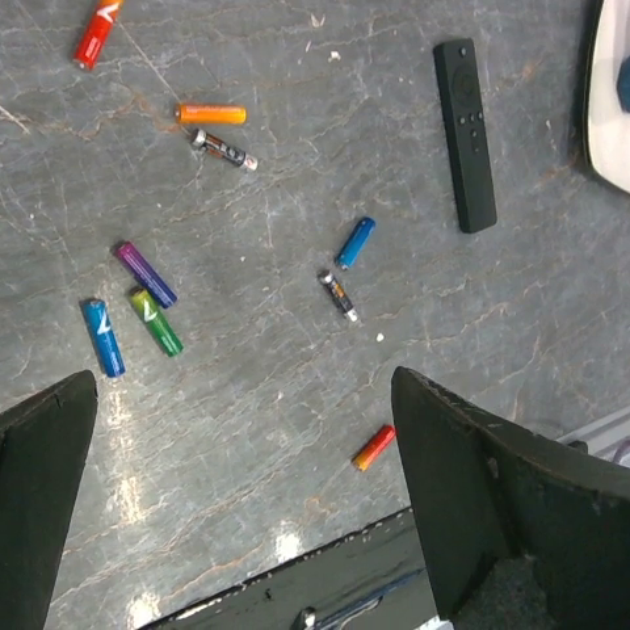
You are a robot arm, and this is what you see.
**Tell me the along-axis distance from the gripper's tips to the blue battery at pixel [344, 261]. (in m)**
0.178

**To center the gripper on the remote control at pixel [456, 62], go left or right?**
right

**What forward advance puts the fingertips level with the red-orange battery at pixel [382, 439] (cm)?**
10.2

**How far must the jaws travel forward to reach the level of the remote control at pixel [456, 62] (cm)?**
32.2

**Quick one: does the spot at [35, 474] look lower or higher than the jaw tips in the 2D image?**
lower

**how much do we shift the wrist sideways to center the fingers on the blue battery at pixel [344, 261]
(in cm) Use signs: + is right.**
6.9

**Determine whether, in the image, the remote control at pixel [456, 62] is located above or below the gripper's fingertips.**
above

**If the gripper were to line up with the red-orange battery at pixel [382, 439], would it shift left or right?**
right

